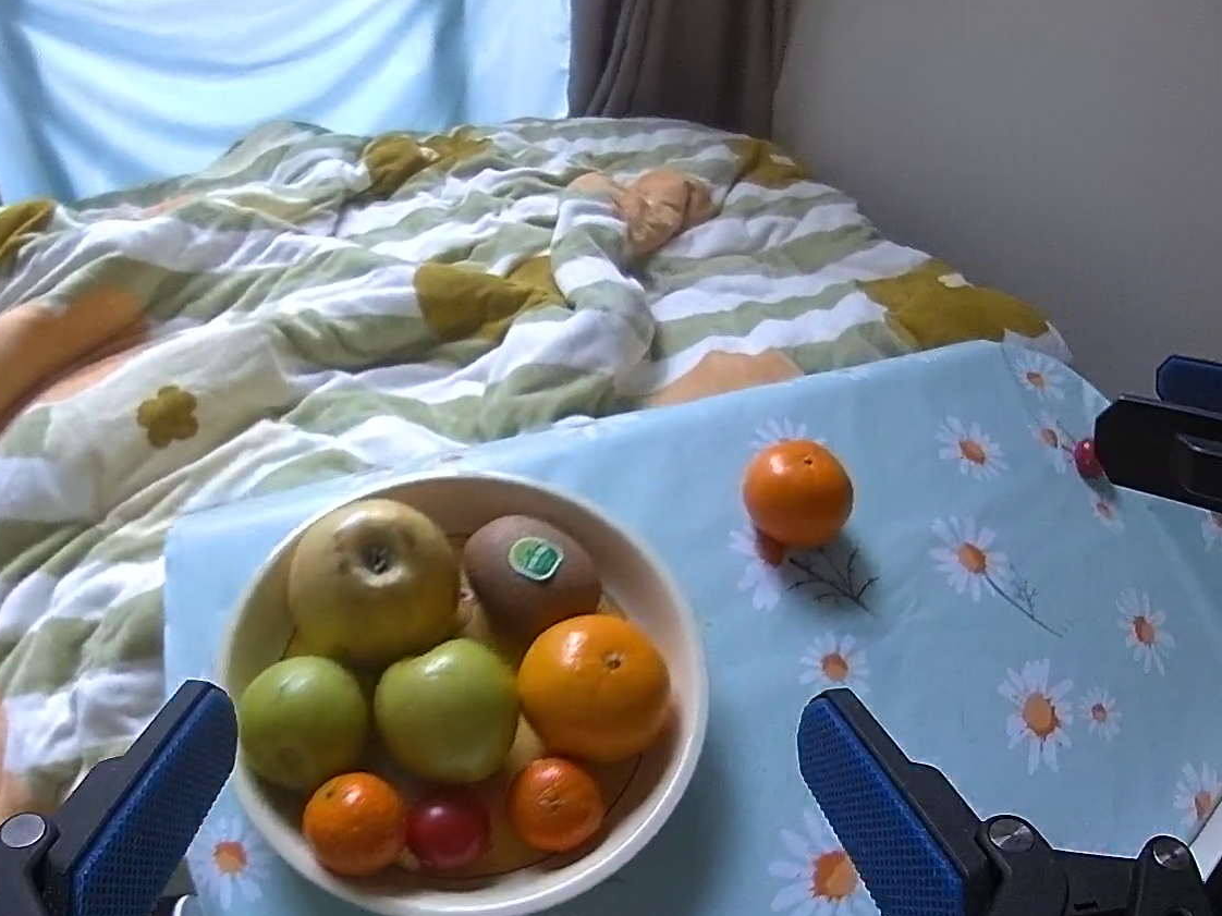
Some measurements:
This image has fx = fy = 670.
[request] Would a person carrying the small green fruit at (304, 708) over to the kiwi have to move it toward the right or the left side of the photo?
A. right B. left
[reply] A.
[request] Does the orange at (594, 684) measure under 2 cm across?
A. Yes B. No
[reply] B.
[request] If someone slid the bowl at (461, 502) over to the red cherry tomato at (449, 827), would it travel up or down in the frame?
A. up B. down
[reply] B.
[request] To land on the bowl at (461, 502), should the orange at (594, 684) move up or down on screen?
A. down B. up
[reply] B.
